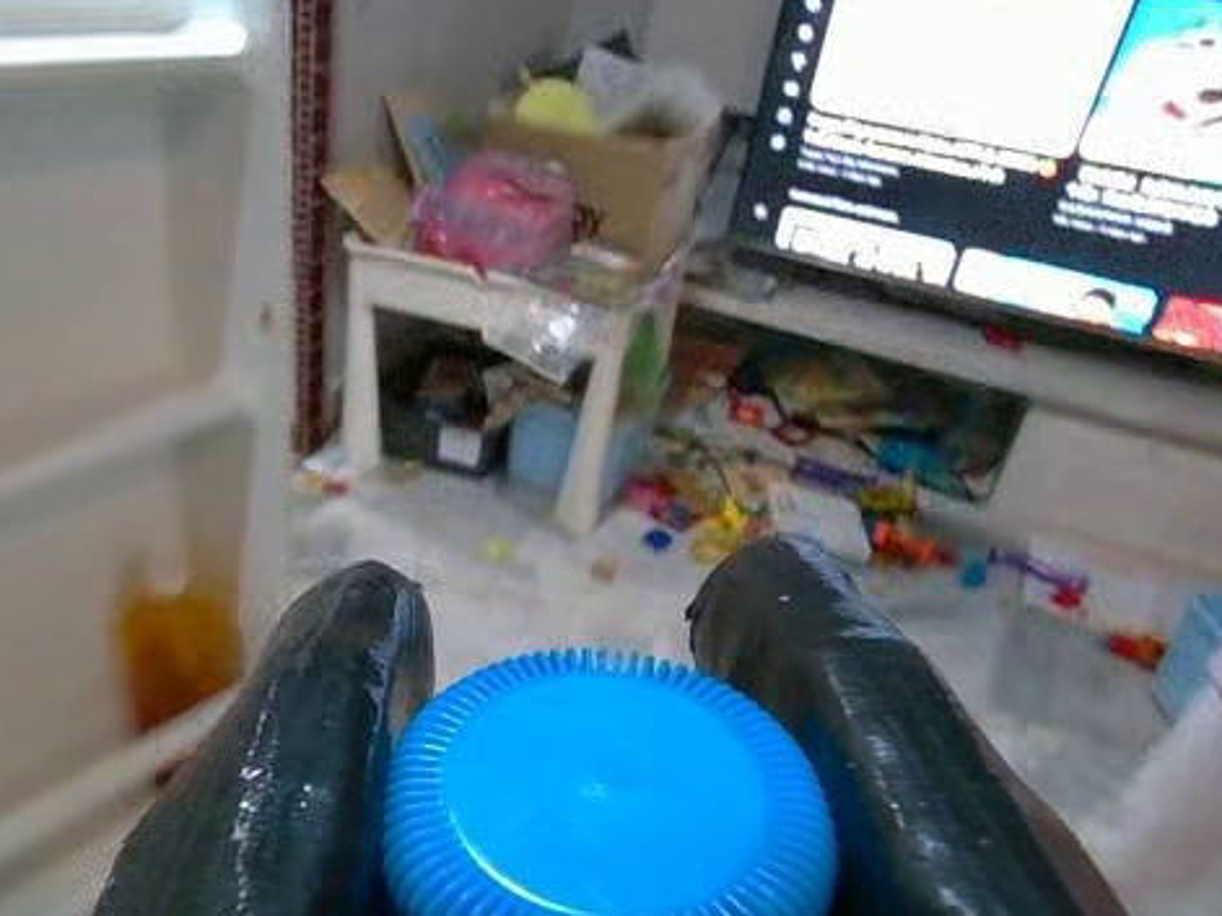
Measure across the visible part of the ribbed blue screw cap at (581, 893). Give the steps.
True span: about 2.7 cm
Edges: (387, 893), (831, 893)
Apparent span = 831 - 387 = 444 px
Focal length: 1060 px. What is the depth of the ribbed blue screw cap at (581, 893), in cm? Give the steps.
Depth = focal length * true span / apparent span = 1060 * 2.7 / 444 = 6.4 cm
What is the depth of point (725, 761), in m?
0.07
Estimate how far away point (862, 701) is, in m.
0.07
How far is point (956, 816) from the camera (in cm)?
6.1
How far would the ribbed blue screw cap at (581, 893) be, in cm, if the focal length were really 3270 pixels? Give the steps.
Depth = focal length * true span / apparent span = 3270 * 2.7 / 444 = 19.9 cm
